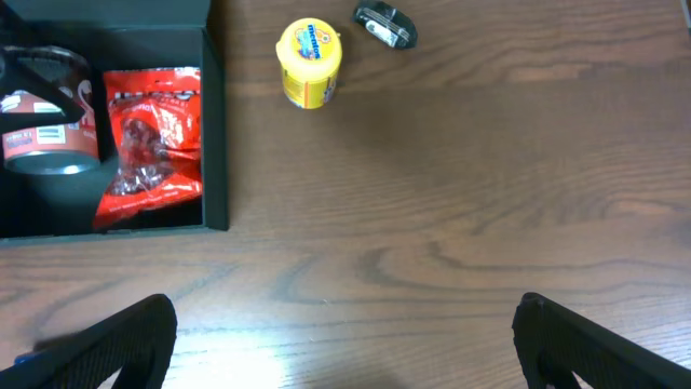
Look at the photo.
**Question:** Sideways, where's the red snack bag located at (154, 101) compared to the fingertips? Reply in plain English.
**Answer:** Estimate: 18.1 centimeters left.

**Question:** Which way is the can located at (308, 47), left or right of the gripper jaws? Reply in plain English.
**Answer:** Should be left.

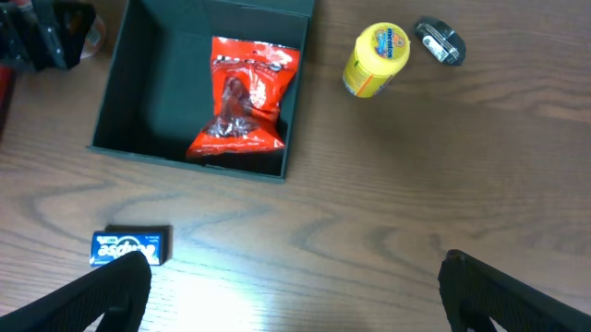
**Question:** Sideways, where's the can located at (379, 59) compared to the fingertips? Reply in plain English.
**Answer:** Estimate: 8.7 centimeters right.

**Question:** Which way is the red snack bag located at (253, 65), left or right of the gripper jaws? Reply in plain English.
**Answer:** Should be left.

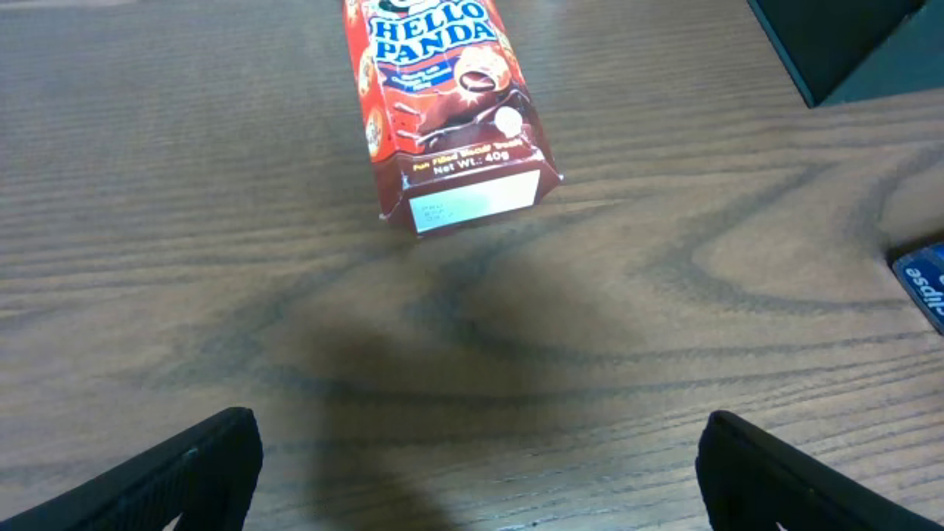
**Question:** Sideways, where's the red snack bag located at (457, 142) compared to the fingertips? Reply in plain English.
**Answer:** Estimate: 0.6 centimeters left.

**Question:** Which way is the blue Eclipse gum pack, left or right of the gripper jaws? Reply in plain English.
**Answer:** Should be right.

